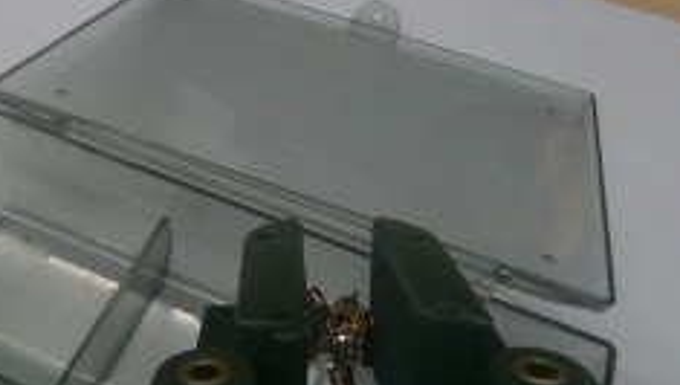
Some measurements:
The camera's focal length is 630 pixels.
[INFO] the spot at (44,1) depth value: 262 millimeters.
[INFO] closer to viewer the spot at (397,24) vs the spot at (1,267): The spot at (1,267).
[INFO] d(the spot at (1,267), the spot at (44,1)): 132 millimeters.
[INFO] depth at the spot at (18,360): 170 millimeters.
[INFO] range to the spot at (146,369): 175 millimeters.
